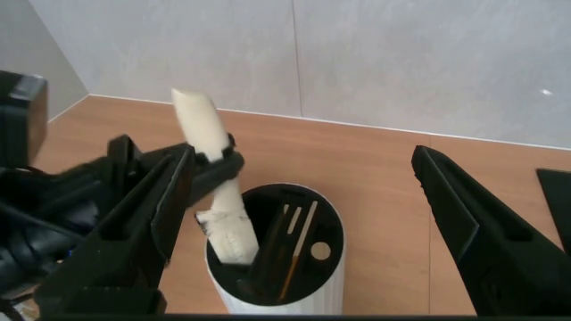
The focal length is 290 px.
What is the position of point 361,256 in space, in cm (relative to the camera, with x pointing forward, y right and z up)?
(49.7, 13.6, -16.6)

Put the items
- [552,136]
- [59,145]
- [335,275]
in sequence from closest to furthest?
[335,275] < [552,136] < [59,145]

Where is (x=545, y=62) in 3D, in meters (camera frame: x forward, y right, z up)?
(0.490, 0.452, 0.167)

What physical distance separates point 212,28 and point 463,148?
0.64 meters

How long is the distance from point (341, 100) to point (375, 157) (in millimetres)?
158

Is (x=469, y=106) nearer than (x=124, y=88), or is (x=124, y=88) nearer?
(x=469, y=106)

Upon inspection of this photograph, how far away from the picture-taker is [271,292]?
0.913 feet

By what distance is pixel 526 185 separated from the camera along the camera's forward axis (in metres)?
0.56

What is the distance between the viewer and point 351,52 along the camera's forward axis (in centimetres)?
61.0

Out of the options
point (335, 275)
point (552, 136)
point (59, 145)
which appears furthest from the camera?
point (59, 145)

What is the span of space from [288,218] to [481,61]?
47.8cm

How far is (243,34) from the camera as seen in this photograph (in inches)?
26.68

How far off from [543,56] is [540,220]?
0.933ft

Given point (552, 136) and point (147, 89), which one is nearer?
point (552, 136)

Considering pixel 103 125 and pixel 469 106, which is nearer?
pixel 469 106

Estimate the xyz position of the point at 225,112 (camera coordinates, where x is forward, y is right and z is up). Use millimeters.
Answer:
(844, -167, 137)

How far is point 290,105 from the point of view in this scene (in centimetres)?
76.6

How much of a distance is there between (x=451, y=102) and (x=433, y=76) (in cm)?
7.1

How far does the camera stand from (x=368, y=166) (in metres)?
0.66

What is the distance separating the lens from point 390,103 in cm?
65.0

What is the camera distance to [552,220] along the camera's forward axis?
0.50 meters

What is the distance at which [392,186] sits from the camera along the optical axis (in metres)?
0.61

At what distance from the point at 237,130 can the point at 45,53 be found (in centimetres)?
61.7
